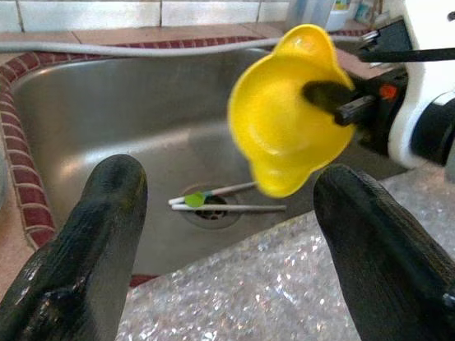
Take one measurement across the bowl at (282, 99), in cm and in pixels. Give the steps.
Real size ≈ 10.5 cm
Edge pixels: (253, 64), (333, 159)
Size in the image = √((333 - 253)² + (159 - 64)²) = 124 px
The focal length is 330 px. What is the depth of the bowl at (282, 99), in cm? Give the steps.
Distance from the camera = focal length × real size / size in the image = 330 × 10.5 / 124 = 27.9 cm
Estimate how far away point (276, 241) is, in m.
0.170
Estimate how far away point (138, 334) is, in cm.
12.6
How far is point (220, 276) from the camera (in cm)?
15.1
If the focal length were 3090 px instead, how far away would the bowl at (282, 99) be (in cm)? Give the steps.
Distance from the camera = focal length × real size / size in the image = 3090 × 10.5 / 124 = 261.7 cm
